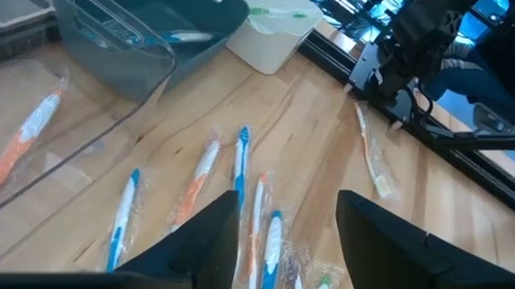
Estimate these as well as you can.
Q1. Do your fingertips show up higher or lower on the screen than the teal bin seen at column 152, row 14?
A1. Lower.

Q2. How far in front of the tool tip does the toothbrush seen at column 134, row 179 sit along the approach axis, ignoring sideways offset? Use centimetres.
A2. Around 16.9 centimetres.

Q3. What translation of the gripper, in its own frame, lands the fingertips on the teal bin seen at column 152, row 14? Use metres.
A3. Left 0.163 metres, up 0.064 metres, forward 0.388 metres.

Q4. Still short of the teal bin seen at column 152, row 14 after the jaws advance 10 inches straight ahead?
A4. Yep.

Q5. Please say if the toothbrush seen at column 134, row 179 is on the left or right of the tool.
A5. Left.

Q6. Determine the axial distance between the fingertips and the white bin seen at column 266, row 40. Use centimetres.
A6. Around 38.2 centimetres.

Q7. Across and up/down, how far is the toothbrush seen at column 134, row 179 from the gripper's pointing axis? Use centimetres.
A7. Left 12.5 centimetres, down 7.6 centimetres.

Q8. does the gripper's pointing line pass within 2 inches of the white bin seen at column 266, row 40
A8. Yep.

